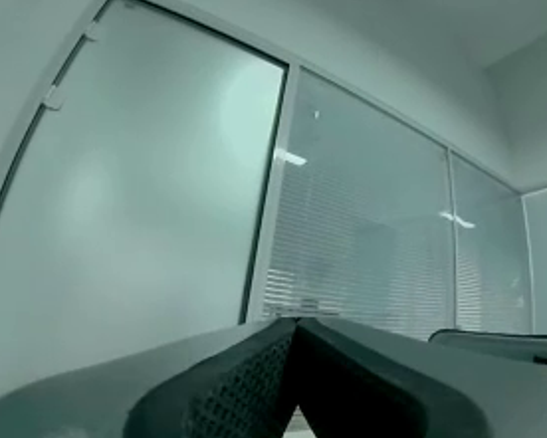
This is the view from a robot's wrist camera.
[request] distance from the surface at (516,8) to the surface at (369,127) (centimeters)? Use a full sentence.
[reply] The segment joining the surface at (516,8) and the surface at (369,127) has a length of 219.0 centimeters.
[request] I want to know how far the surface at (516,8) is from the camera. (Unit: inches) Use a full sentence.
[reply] Along the camera's viewing axis, the surface at (516,8) is 71.7 inches out.
